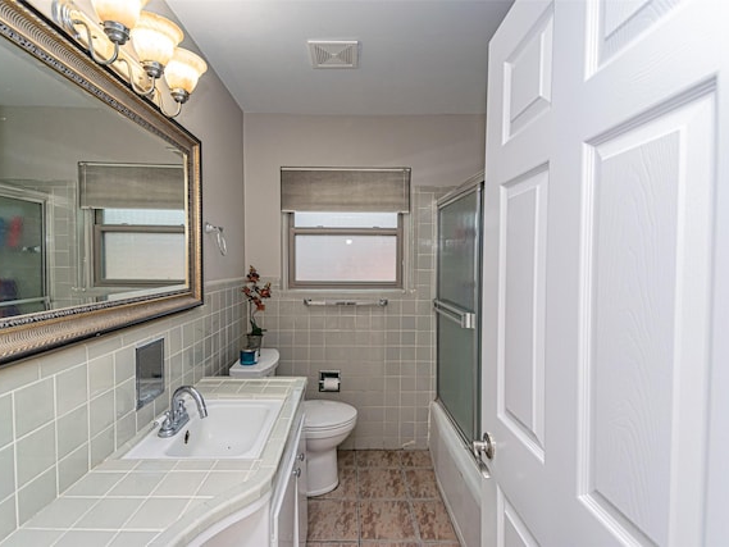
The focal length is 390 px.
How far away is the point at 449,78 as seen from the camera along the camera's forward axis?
7.26 ft

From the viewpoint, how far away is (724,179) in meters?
0.41

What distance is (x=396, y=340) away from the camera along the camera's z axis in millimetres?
2780

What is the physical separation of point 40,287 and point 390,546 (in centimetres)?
186

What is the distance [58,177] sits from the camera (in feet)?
2.99

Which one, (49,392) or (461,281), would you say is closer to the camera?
(49,392)

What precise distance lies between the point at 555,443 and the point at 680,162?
1.64 feet

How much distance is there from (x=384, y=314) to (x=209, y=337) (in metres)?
1.25

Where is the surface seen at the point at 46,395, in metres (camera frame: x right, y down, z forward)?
(-0.74, 0.28, 0.88)

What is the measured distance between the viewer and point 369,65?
6.70 feet

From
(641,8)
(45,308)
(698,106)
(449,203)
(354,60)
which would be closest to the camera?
(698,106)

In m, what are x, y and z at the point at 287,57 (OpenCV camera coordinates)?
(-0.39, -1.10, 1.95)

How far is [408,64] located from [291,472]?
6.50ft

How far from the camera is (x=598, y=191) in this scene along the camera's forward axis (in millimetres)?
608

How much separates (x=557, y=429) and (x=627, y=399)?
18cm

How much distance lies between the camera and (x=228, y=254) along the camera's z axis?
7.58 ft

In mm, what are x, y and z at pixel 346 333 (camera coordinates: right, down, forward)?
(-131, 428, 2761)

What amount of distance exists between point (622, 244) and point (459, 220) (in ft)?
5.43

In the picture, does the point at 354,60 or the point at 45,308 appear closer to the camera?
the point at 45,308

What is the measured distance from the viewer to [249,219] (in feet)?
8.86

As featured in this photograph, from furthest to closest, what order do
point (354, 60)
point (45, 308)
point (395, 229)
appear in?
point (395, 229) → point (354, 60) → point (45, 308)

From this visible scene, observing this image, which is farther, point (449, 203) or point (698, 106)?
point (449, 203)
